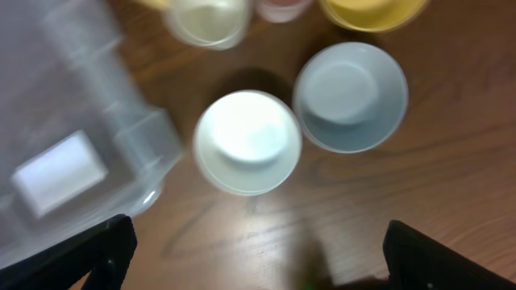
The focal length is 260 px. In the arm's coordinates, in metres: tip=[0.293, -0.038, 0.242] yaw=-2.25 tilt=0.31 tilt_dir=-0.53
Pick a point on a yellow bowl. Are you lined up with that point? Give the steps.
Yellow bowl: pixel (380, 16)
Spot straight below the gripper: (265, 146)
Gap right in the picture ≈ 0.134 m
Gap up in the picture ≈ 0.157 m
Picture right, in the arm's axes = (cos(yaw), sin(yaw)) = (cos(-2.25), sin(-2.25)) = (-0.628, -0.778)
Picture up, in the arm's axes = (-sin(yaw), cos(yaw)) = (0.778, -0.628)
Move = gap right × picture right + gap up × picture up = 0.134 × (-0.628, -0.778) + 0.157 × (0.778, -0.628) = (0.038, -0.203) m
Goal = tip + move = (0.293, -0.038) + (0.038, -0.203) = (0.331, -0.241) m
Distance to move = √(0.038² + (-0.203)²) = 0.207 m
Lined up (within 0.02 m)? 0.207 ≥ 0.02, so no
